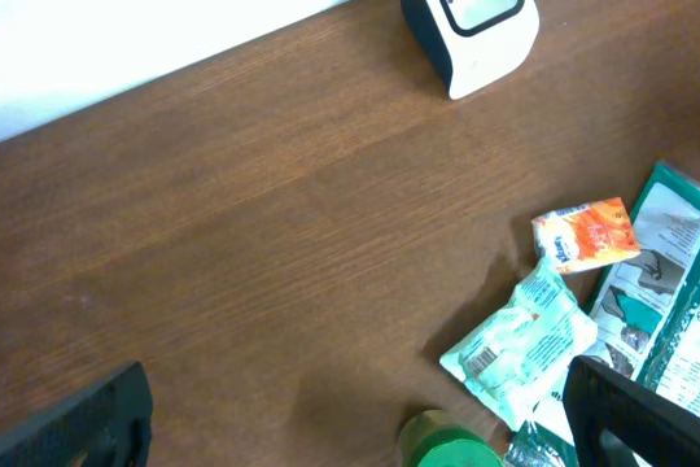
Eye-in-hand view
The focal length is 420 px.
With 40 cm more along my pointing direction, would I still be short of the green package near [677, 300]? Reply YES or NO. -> NO
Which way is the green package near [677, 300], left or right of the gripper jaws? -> right
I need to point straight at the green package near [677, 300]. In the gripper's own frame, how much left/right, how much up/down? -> right 27.6 cm, down 13.8 cm
